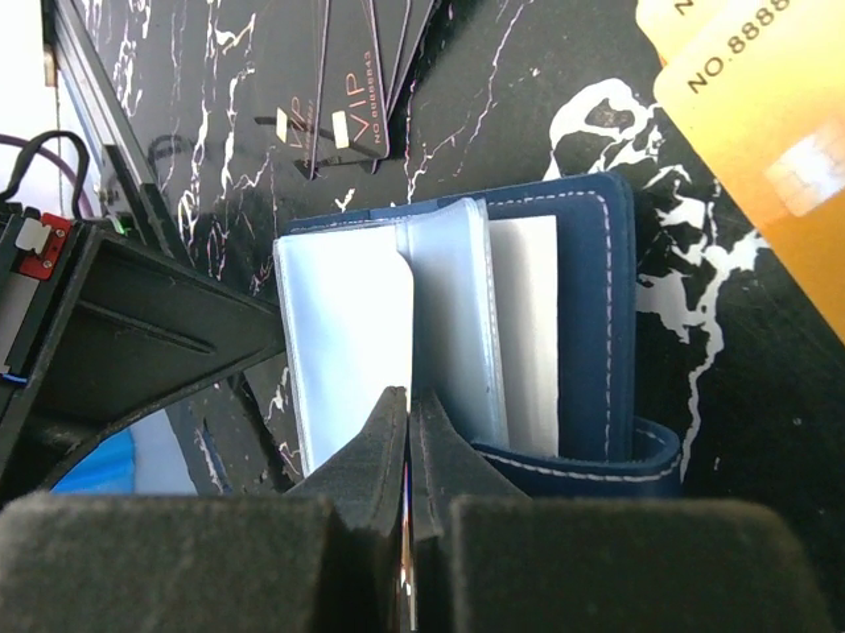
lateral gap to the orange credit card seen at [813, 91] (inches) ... right 2.1
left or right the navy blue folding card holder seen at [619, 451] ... right
